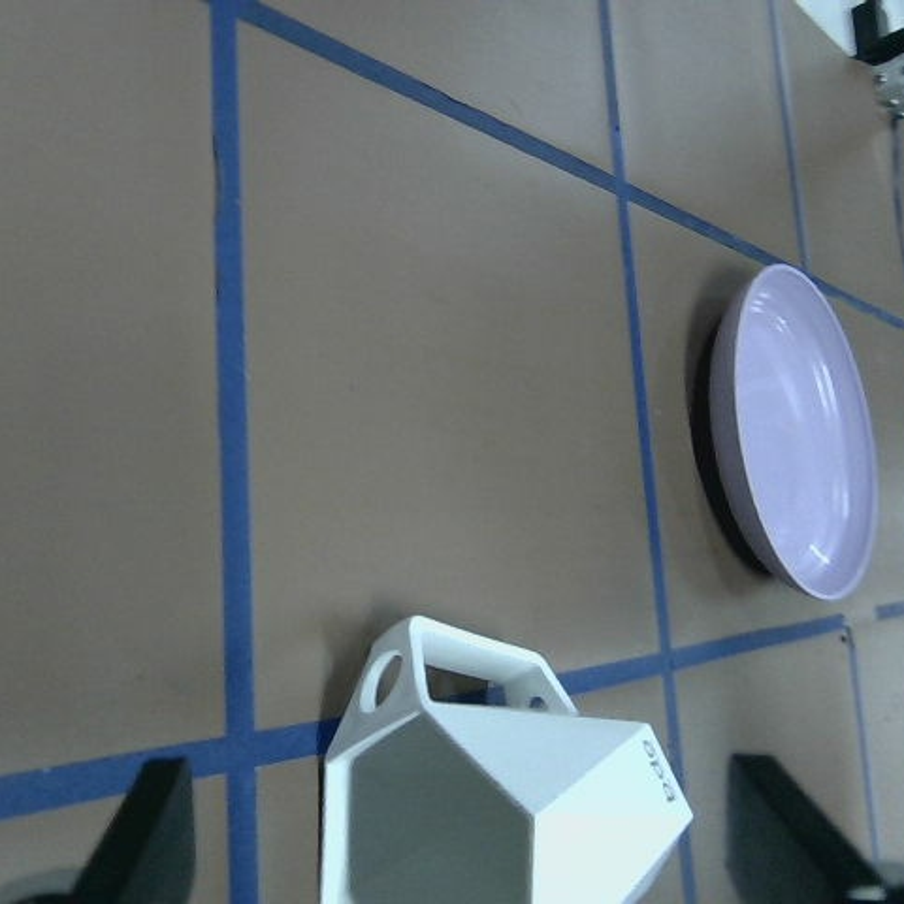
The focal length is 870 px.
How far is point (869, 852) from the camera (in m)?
0.551
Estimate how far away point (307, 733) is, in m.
0.265
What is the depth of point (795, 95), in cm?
64.7
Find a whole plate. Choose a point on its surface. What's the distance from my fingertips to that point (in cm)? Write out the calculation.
Where the fingertips would meet: pixel (462, 768), depth ≈ 16.0 cm
Whole plate: pixel (793, 443), depth ≈ 54.0 cm
Ahead = object depth - fingertip depth = 54.0 - 16.0 = 38.0 cm
Right of the fingertips ≈ 23.3 cm
Down from the fingertips ≈ -6.3 cm
Total distance = √(ahead² + right² + down²) = √(38.0² + 23.3² + (-6.3)²) = 45.0 cm
